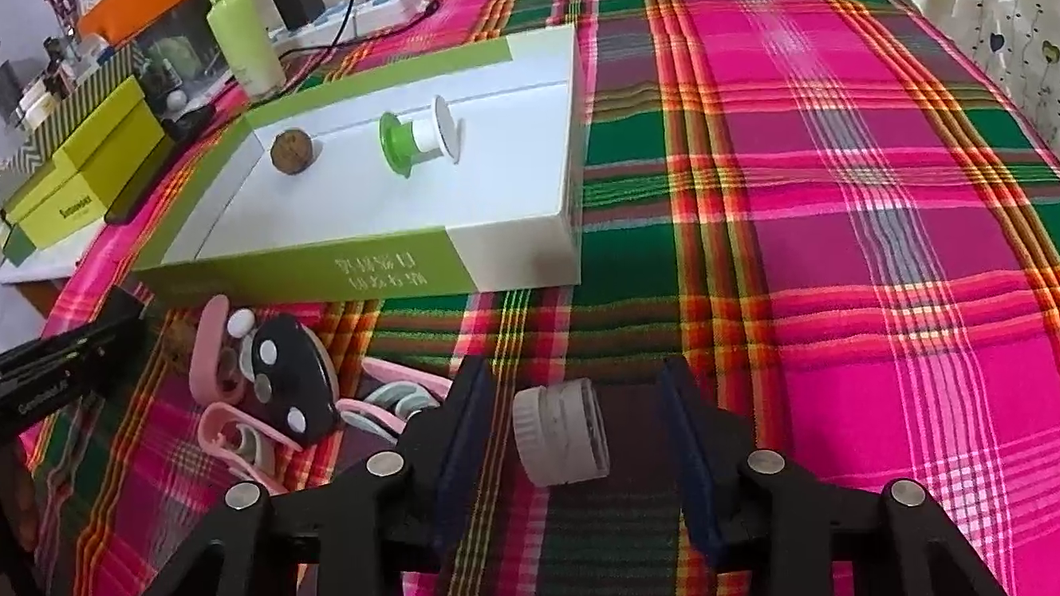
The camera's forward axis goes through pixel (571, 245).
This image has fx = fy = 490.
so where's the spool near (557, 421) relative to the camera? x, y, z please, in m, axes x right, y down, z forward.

-0.003, 0.043, 0.114

